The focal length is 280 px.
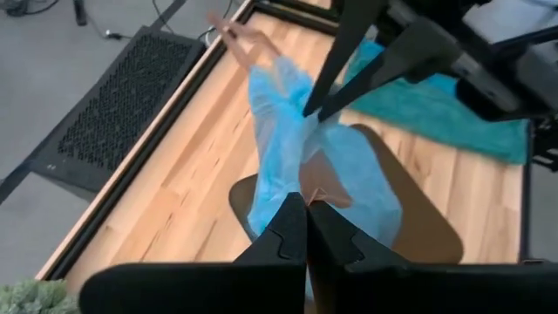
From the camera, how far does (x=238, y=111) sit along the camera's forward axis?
2.054ft

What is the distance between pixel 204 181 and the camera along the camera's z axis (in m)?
0.551

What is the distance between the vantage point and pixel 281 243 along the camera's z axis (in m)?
0.067

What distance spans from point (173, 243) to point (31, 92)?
1.630m

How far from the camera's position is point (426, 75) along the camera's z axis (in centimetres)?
17.1

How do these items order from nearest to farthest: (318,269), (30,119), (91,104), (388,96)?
(318,269)
(388,96)
(91,104)
(30,119)

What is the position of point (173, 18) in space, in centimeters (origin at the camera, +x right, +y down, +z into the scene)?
(-70.6, -91.9, 182.8)

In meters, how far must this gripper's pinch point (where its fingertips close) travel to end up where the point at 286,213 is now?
0.025

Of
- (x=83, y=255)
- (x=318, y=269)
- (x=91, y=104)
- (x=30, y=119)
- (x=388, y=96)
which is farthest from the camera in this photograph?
(x=30, y=119)

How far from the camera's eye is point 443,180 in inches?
22.95

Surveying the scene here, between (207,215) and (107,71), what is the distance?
684mm

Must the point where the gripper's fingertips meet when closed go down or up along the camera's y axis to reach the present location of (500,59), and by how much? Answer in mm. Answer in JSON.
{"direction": "up", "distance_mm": 73}

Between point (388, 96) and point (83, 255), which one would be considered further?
point (388, 96)

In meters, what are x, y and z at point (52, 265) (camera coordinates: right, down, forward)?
(-0.373, 0.173, 0.455)

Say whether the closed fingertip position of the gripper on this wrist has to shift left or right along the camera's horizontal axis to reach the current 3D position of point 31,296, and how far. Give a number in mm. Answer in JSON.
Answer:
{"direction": "left", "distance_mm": 326}

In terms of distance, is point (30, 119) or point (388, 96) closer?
point (388, 96)

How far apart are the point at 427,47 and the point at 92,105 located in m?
0.949

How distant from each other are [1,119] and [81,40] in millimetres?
621

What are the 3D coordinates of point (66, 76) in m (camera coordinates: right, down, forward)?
(-1.212, -0.471, 1.576)

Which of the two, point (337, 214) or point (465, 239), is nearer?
point (337, 214)

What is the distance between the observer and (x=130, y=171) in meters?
0.541

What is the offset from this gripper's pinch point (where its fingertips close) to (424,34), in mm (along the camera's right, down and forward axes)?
(63, -83, 33)

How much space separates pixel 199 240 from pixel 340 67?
17.18 inches

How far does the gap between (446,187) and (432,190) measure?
0.035m

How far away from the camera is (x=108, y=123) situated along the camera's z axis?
32.10 inches

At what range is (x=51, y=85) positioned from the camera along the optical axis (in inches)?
60.75

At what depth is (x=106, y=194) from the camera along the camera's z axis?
0.516 metres
